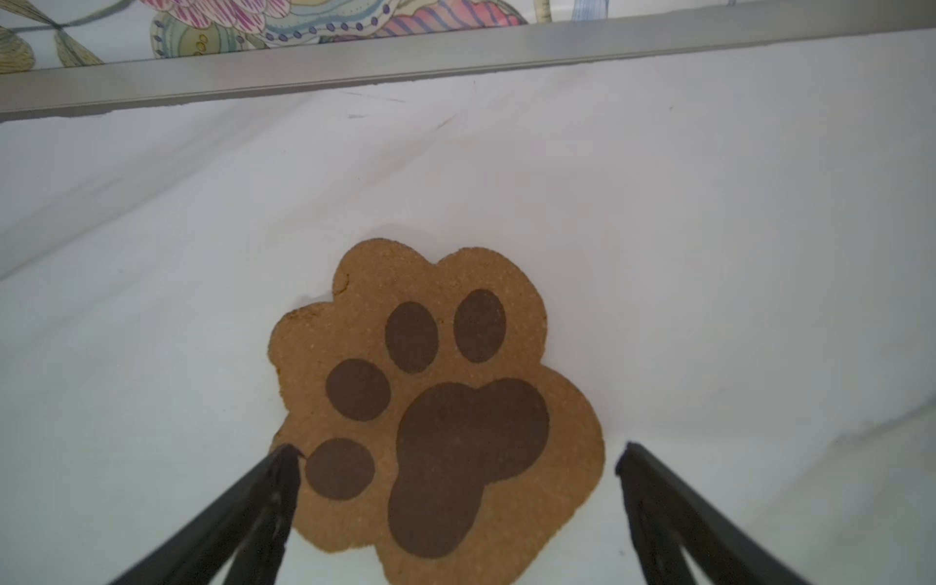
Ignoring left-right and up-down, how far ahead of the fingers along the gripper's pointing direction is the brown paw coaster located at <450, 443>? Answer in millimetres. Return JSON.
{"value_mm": 18}
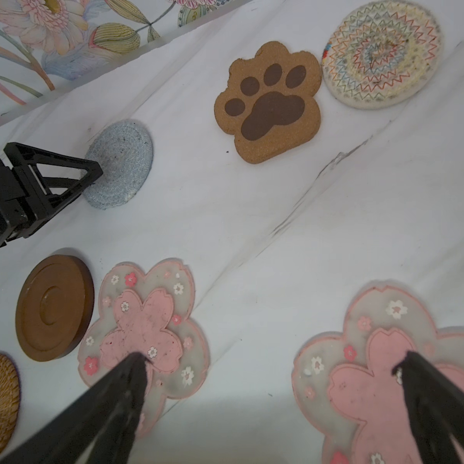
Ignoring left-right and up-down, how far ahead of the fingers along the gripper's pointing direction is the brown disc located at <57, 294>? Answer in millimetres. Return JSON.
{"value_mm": 175}
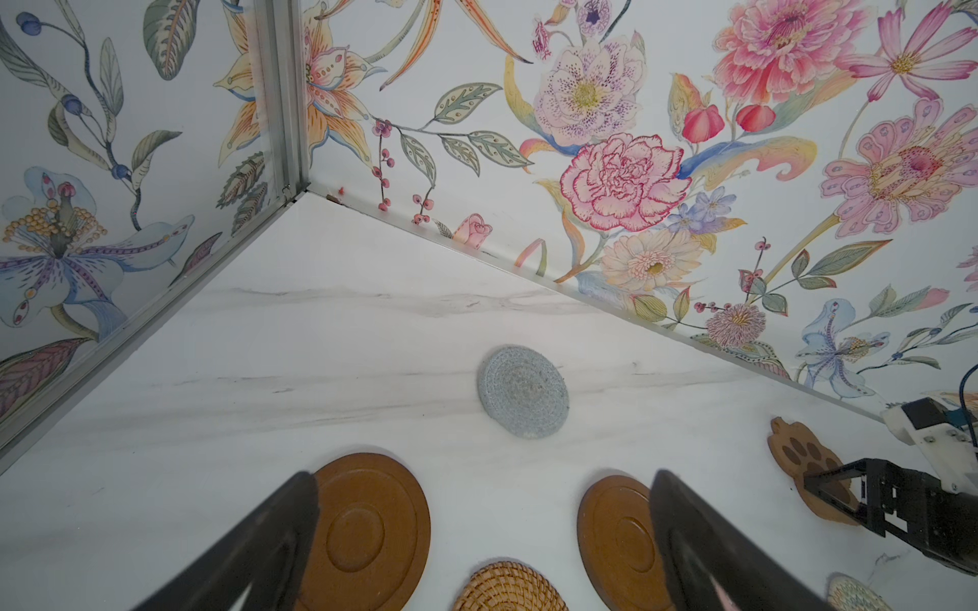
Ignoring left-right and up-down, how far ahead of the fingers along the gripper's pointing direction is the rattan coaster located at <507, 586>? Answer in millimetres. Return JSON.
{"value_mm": 83}
